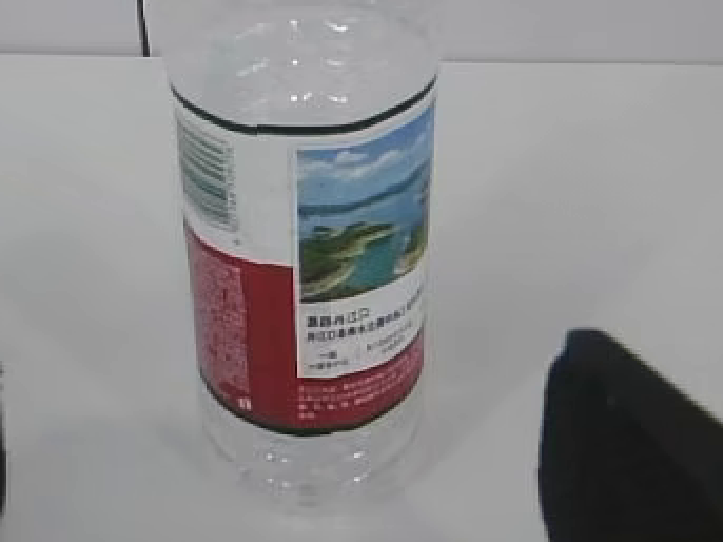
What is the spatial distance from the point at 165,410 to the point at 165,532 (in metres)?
0.045

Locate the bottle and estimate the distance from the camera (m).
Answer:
(310, 171), 0.219 m

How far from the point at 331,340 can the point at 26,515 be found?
0.356ft

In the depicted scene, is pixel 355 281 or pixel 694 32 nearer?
pixel 355 281

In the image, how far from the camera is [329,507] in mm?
293

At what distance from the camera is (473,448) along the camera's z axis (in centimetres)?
31.3

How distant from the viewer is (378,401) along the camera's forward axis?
26.9 cm

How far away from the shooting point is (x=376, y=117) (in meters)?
0.216

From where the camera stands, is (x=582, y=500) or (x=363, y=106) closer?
(x=582, y=500)

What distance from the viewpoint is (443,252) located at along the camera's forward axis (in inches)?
15.15

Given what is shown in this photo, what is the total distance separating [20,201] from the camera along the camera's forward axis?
40.8 cm

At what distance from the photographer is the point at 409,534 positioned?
0.289 metres

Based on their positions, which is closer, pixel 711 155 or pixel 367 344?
pixel 367 344

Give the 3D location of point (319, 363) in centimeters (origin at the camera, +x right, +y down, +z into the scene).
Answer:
(-1.0, 2.2, 25.4)

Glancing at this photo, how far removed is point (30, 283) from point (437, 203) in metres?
0.158

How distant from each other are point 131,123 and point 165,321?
137 mm

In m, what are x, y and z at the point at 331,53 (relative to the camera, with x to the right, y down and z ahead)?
(-0.006, -0.045, 0.210)

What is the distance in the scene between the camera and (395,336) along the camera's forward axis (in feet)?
0.849
